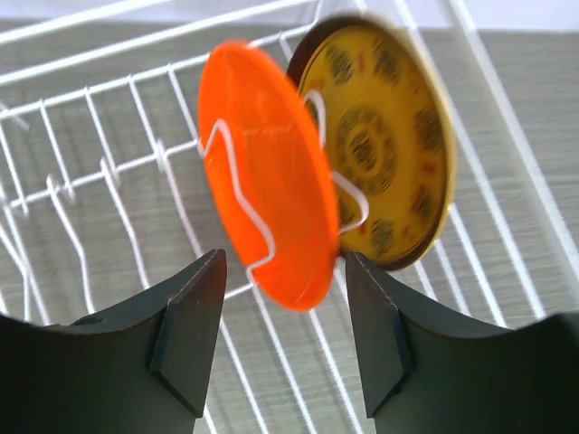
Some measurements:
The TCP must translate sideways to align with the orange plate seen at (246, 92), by 20 millimeters left.
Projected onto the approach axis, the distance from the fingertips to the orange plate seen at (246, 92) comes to 79 millimeters.
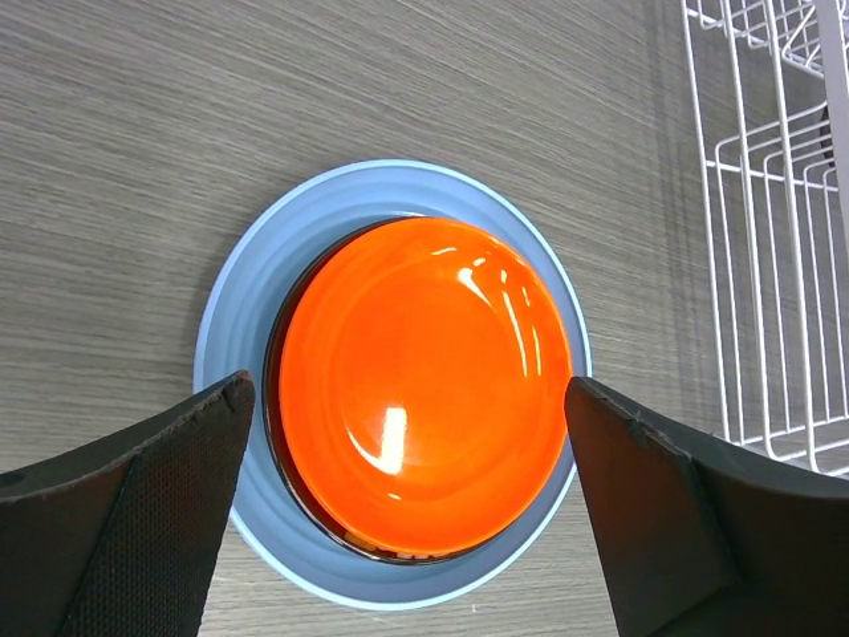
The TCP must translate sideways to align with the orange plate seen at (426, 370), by 4 millimeters right.
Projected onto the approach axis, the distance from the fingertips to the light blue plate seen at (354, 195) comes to 112 millimeters.
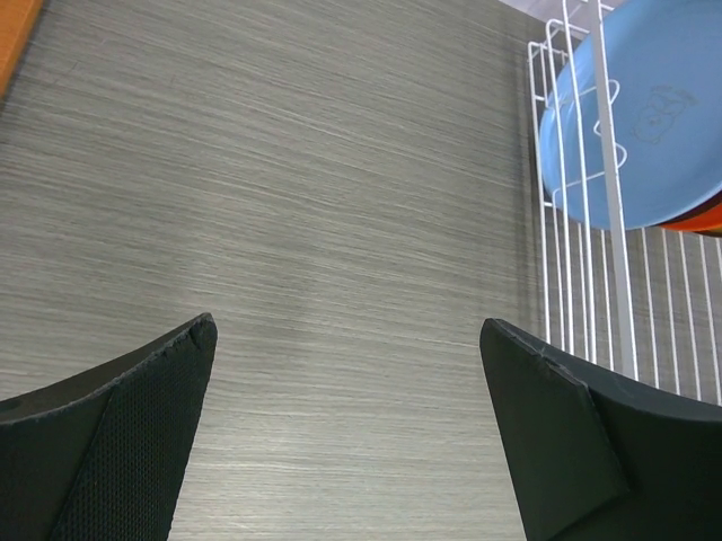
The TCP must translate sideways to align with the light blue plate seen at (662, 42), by 246 millimeters right.
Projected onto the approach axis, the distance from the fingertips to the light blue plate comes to 281 millimeters.
